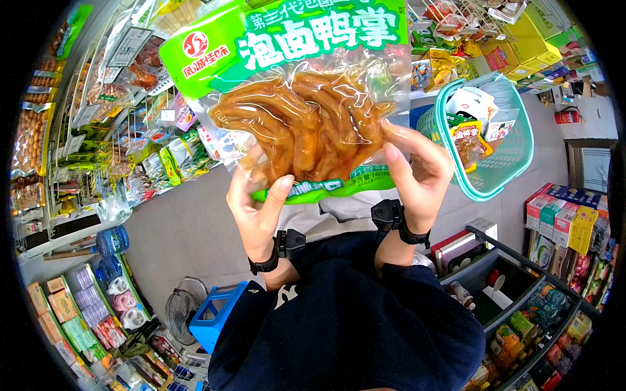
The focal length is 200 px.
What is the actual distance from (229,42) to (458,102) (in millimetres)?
530

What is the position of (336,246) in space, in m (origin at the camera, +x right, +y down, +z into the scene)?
(0.042, 0.121, 0.442)

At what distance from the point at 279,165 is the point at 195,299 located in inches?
66.53

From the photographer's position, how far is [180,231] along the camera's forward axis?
1.251 metres

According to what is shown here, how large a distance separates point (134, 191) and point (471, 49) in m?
2.074

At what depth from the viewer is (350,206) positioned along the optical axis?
0.499 m

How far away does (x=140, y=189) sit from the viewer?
91.0 cm

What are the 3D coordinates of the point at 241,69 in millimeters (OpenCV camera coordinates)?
(-56, -91, 120)

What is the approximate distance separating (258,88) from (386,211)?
8.42 inches

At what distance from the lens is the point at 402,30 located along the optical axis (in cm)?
8.7

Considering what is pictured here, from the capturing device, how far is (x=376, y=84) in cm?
13.2

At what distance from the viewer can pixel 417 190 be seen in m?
0.166

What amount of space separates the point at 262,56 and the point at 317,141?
85 millimetres

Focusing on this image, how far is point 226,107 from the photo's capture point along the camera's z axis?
13.9 cm

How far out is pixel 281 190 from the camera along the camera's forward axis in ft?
0.630

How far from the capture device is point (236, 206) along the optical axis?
19.7cm

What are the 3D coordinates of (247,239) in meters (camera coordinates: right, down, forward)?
(-0.084, 0.057, 0.228)
